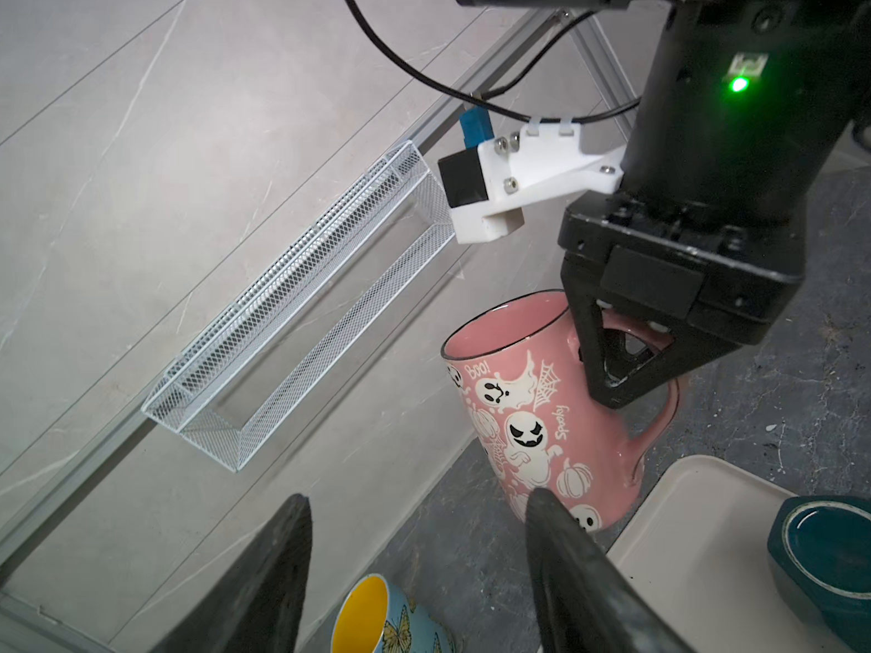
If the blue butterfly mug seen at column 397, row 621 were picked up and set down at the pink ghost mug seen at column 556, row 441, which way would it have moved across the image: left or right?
right
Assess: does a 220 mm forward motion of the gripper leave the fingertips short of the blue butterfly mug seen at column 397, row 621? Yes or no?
no
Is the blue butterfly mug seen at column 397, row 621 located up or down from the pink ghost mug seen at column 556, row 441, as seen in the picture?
down
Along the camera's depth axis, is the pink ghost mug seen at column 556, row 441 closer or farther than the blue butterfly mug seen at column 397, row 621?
closer
